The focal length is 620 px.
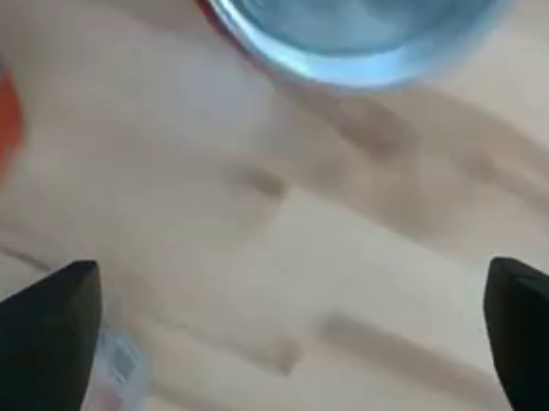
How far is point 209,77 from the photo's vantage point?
0.765ft

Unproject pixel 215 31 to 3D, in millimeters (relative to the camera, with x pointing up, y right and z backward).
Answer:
(64, -22, -226)

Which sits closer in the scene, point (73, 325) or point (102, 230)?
point (73, 325)

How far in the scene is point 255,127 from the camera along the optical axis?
241 millimetres

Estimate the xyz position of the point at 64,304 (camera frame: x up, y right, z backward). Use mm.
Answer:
(-14, -29, -84)

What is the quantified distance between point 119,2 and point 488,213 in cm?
16.6

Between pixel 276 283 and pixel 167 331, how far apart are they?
2.24 inches

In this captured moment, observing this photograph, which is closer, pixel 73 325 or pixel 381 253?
pixel 73 325

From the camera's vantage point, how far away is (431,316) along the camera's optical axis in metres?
0.276

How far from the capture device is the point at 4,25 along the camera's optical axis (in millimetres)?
227

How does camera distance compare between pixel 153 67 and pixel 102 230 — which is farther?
pixel 102 230

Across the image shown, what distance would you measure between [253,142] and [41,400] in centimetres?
17.5

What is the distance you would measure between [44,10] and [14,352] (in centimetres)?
18.6

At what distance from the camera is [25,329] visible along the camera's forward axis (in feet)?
0.246

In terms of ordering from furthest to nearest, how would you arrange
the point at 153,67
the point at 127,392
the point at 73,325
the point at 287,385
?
the point at 287,385, the point at 127,392, the point at 153,67, the point at 73,325

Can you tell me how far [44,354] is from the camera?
0.256 feet

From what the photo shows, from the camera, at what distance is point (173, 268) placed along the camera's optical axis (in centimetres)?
27.0

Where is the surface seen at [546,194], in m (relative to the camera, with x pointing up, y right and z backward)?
(0.005, 0.107, -0.250)

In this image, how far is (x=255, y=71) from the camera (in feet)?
0.761

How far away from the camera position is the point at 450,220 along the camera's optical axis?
25.6 cm

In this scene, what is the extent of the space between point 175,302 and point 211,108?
9.3 centimetres

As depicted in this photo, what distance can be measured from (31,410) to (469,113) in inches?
7.92

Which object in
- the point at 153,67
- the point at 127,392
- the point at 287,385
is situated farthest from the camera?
the point at 287,385
